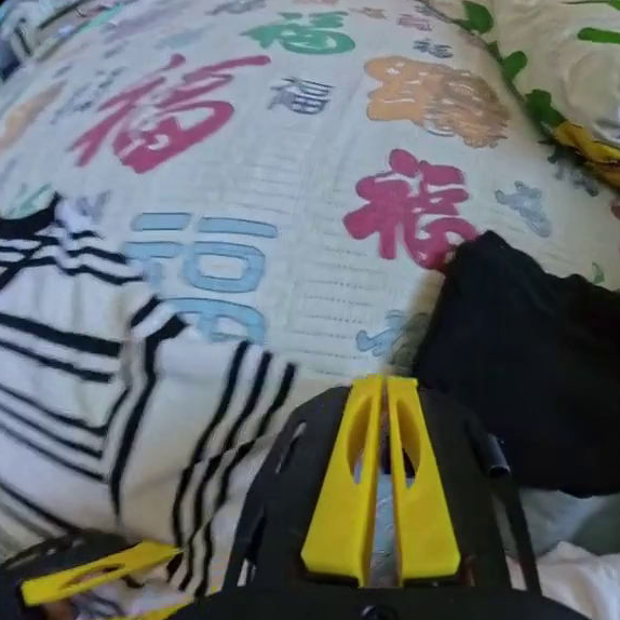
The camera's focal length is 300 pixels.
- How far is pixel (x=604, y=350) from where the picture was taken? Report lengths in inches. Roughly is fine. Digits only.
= 7
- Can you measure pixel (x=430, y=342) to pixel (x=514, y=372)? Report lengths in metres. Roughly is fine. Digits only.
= 0.07
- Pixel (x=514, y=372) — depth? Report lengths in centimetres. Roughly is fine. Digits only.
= 18
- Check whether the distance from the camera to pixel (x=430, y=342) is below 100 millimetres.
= No
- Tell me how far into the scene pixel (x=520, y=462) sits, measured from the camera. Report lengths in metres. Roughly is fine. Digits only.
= 0.15
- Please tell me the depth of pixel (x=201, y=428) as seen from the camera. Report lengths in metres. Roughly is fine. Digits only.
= 0.20
